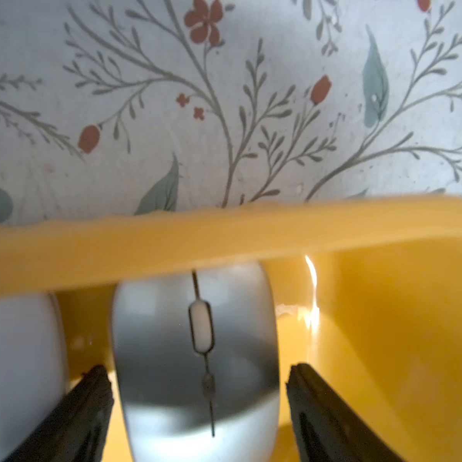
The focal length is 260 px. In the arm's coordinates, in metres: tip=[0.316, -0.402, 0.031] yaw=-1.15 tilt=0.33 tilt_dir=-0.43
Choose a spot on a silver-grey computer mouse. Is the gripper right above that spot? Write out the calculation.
Silver-grey computer mouse: at (188, 360)
Going straight down, the gripper lands at: (197, 377)
Gap right in the image ≈ -0.006 m
Gap up in the image ≈ 0.019 m
Image right, in the arm's axes = (cos(yaw), sin(yaw)) = (cos(-1.15), sin(-1.15)) = (0.408, -0.913)
Image up, in the arm's axes = (-sin(yaw), cos(yaw)) = (0.913, 0.408)
Move = gap right × image right + gap up × image up = -0.006 × (0.408, -0.913) + 0.019 × (0.913, 0.408) = (0.015, 0.013) m
Target = tip + move = (0.316, -0.402) + (0.015, 0.013) = (0.331, -0.389) m
Length of the move = √(0.015² + 0.013²) = 0.01985 m
Lined up (within 0.02 m)? 0.01985 < 0.02, so yes
